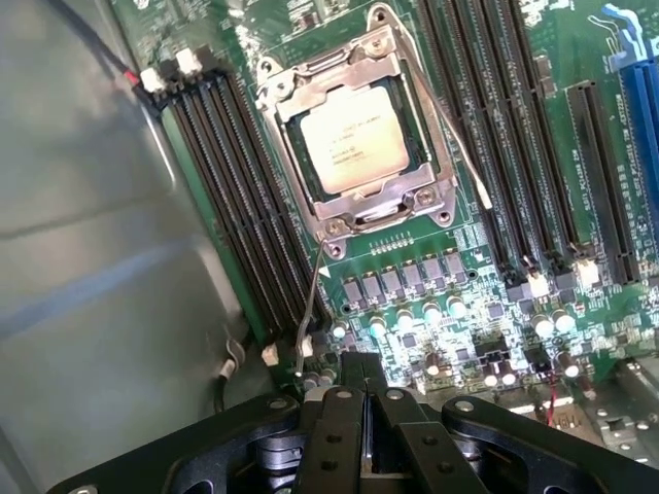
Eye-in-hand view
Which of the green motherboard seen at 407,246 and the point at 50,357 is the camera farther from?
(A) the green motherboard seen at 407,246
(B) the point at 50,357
A

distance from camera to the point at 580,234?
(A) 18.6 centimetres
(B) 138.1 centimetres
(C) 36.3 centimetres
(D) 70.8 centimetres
A

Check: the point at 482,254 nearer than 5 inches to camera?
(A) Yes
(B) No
B

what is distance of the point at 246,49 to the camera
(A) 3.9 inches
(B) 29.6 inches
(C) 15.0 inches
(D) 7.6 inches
D

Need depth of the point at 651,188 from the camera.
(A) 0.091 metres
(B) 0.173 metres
B

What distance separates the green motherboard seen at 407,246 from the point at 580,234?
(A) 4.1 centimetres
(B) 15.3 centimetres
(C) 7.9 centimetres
C

